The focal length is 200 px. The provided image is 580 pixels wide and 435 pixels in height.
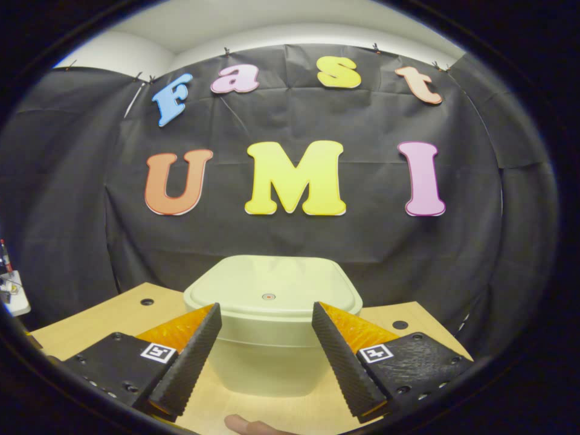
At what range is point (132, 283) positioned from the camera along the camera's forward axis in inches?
26.24

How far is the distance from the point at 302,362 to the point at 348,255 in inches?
19.71

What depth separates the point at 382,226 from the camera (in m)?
0.602

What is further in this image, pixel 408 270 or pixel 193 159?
pixel 193 159

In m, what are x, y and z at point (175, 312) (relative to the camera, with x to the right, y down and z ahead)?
(-0.379, 0.367, 0.493)

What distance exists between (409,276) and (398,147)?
53.1 centimetres

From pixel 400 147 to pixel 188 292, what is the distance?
749 mm

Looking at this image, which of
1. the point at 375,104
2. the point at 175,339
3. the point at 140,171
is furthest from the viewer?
the point at 140,171

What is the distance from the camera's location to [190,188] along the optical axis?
2.157 feet

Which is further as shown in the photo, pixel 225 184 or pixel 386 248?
pixel 225 184

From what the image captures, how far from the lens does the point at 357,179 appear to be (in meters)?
0.620

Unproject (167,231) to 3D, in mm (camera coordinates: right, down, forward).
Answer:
(-482, 58, 648)

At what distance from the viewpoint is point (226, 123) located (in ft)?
2.190

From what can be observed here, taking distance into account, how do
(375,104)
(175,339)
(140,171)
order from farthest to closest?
(140,171)
(375,104)
(175,339)

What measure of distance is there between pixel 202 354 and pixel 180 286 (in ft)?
2.442

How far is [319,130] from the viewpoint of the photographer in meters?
0.638

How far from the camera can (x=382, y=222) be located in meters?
0.602

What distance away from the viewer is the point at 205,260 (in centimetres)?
65.4

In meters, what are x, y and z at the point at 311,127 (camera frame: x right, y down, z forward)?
(0.087, -0.378, 0.641)

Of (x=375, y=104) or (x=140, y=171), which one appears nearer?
(x=375, y=104)

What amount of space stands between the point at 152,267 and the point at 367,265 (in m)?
0.873

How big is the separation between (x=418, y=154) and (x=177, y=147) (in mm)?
947

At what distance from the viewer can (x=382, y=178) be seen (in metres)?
0.598
